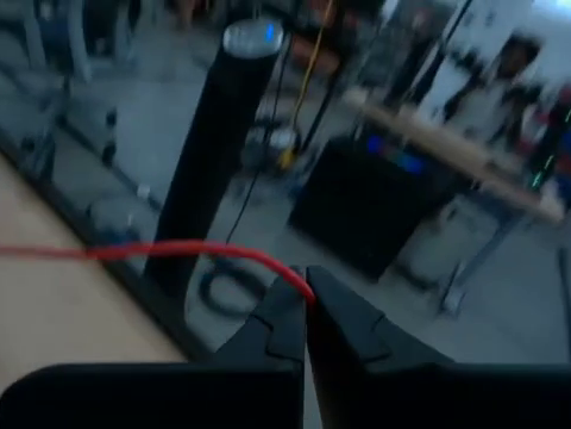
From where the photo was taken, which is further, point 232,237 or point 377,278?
point 377,278

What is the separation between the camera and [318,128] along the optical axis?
282.7 cm

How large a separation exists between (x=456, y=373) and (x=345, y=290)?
0.05 metres

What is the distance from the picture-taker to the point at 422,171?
2182 mm

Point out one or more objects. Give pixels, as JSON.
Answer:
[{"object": "red cord", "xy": [98, 252]}]

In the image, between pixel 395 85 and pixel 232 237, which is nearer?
pixel 232 237

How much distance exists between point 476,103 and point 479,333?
1626 mm

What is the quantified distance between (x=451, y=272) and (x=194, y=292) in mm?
1844

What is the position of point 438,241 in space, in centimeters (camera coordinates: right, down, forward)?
(115.1, 20.3, 296.9)

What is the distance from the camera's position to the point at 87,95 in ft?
8.01

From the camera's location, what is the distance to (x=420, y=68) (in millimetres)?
2495

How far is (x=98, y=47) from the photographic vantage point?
174.4 centimetres

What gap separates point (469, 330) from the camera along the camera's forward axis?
7.067 feet

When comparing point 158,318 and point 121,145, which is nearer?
point 158,318

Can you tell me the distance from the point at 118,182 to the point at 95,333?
1.69 meters

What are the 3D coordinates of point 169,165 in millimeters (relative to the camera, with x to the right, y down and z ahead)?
(-677, -287, 2221)

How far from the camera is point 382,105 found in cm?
218.5

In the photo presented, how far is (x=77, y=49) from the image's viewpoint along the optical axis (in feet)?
5.40
